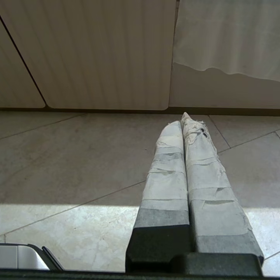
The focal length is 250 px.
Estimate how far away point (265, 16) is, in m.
0.61
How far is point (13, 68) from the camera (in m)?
0.73
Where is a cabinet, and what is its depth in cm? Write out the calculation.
Position in the image: (99, 54)
Opposite edges: (22, 54), (171, 54)
Span in the image = 171 - 22 = 149 px
Actual span ~ 41.9 cm
Distance = focal length * actual span / span in the image = 250 * 41.9 / 149 = 70.3 cm
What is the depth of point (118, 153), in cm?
84.9
